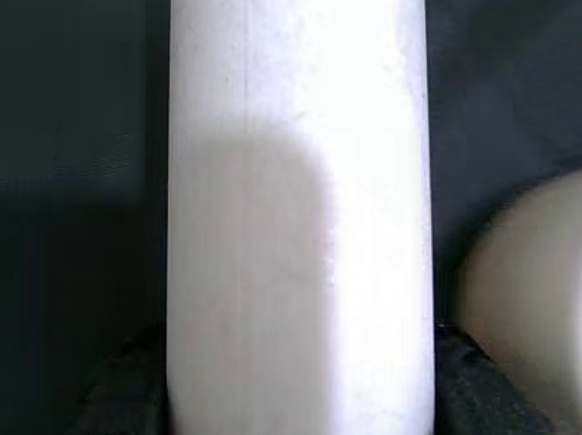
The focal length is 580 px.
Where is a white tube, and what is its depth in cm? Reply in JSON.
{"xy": [299, 309], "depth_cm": 6.9}
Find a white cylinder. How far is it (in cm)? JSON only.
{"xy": [579, 290], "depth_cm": 8.0}
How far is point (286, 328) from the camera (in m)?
0.07
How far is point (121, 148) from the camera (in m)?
0.12
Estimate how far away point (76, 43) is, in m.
0.12
